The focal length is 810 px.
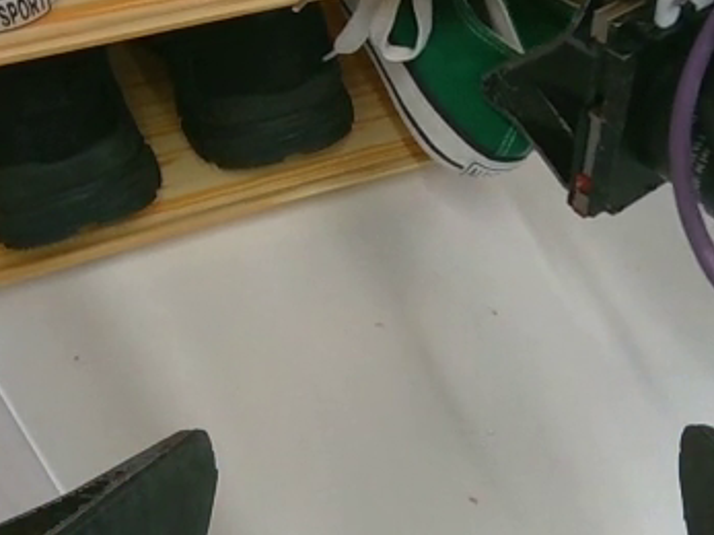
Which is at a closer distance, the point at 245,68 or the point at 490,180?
the point at 245,68

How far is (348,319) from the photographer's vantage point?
420mm

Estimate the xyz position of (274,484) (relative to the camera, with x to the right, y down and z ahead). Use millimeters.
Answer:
(-39, 103, 380)

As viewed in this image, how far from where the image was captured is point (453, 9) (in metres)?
0.393

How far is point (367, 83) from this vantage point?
47.3cm

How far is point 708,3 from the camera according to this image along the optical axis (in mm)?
252

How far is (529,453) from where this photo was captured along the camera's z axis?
1.271ft

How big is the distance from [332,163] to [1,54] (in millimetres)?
185

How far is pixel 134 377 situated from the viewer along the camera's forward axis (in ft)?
1.325

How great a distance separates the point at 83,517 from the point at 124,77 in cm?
39.8

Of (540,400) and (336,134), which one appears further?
(336,134)

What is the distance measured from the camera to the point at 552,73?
1.068 feet

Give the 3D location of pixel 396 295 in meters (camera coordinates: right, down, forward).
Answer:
(0.021, 0.015, 0.427)

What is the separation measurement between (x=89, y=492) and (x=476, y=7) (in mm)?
346

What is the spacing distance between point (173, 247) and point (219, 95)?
84mm

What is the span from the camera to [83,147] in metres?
0.384

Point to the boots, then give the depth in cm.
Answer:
(42, 147), 37.8 cm

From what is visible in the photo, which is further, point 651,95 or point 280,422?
point 280,422
